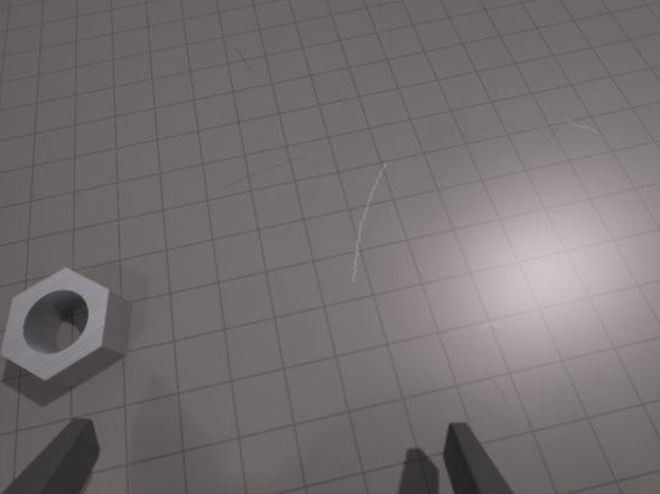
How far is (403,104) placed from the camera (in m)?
0.186

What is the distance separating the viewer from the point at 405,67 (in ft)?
0.639

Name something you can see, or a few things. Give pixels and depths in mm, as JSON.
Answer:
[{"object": "nut", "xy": [47, 317], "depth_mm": 143}]

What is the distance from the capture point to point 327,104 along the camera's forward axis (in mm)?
188

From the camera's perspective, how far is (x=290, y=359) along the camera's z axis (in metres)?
0.143

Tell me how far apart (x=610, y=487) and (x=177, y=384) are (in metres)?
0.136

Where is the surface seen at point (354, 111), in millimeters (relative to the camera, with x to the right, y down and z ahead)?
(11, -59, 186)

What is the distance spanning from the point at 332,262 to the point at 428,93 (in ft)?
0.294

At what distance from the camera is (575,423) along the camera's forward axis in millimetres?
132

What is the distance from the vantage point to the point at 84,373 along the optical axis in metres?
0.137

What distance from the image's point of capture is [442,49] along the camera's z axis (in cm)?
19.9

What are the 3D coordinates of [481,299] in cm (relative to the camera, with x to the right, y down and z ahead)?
(5.3, 1.8, 14.9)

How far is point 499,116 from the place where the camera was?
0.596 ft

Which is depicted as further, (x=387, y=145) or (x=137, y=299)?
(x=387, y=145)

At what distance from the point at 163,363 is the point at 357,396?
67mm

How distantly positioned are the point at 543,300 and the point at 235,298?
108mm
